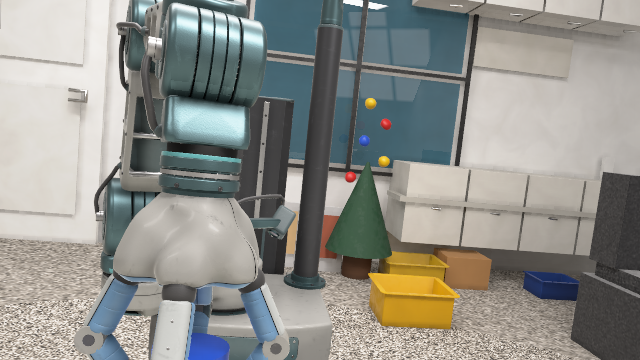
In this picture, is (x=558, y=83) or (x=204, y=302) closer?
(x=204, y=302)

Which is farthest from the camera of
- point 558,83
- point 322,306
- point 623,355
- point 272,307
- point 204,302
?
point 558,83

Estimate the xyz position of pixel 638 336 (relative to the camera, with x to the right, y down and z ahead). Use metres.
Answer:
(1.683, 0.827, 2.449)

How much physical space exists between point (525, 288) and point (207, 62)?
4178mm

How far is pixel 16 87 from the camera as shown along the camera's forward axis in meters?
3.744

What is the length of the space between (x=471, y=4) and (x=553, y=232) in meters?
2.071

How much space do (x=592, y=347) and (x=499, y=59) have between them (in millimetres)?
2592

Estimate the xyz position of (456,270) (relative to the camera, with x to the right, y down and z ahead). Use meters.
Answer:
(1.106, 0.733, 3.754)

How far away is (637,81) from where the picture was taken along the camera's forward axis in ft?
14.783

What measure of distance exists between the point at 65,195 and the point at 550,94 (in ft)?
14.622

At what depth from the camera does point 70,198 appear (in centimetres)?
388.7

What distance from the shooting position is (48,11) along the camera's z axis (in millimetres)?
3713

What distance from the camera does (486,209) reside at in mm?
3895

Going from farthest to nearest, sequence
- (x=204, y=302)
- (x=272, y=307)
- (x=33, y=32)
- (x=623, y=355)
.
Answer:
1. (x=33, y=32)
2. (x=623, y=355)
3. (x=204, y=302)
4. (x=272, y=307)

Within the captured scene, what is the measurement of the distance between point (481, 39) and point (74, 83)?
355.3 centimetres

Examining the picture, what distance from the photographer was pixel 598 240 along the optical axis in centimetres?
284.1

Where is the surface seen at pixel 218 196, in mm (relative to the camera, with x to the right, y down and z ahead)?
(-73, 12, 335)

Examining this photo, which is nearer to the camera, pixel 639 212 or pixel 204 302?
pixel 204 302

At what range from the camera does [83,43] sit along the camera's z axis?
3770 mm

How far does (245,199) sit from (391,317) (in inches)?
104.02

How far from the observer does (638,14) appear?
158.19 inches

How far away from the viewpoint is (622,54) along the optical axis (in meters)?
4.457
